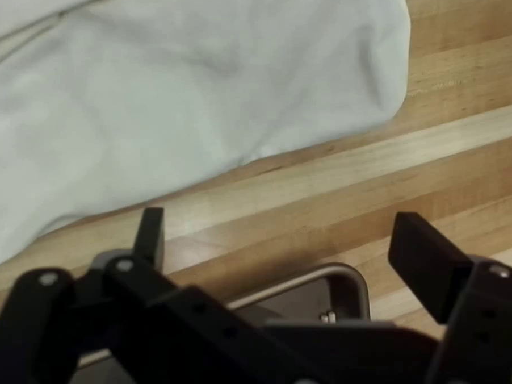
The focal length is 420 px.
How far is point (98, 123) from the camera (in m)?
0.230
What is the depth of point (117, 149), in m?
0.236
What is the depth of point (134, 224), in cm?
26.2
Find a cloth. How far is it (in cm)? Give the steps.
Location: (206, 72)
Opposite edges: (63, 13), (144, 200)
Span in the image = sqrt((144 - 63)^2 + (200 - 13)^2) = 204 px
Real span: about 10.8 cm
Distance from the camera = focal length * real span / span in the image = 420 * 10.8 / 204 = 22.2 cm
